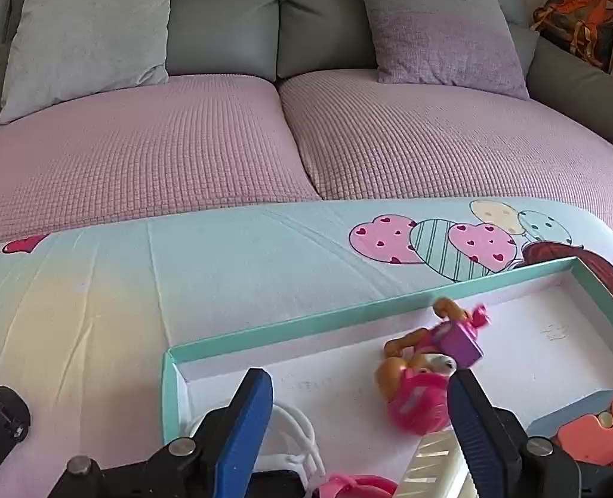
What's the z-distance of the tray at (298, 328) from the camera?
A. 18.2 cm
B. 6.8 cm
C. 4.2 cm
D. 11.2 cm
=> A.
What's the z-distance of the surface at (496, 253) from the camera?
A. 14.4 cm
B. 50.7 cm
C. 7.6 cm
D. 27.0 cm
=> D.
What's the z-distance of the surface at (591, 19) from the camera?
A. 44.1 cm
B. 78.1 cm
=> B.
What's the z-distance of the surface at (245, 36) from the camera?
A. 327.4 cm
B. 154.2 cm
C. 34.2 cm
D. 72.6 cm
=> D.
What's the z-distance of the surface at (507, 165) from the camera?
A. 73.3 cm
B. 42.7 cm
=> B.
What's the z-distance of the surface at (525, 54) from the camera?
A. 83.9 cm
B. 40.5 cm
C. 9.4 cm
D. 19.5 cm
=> A.
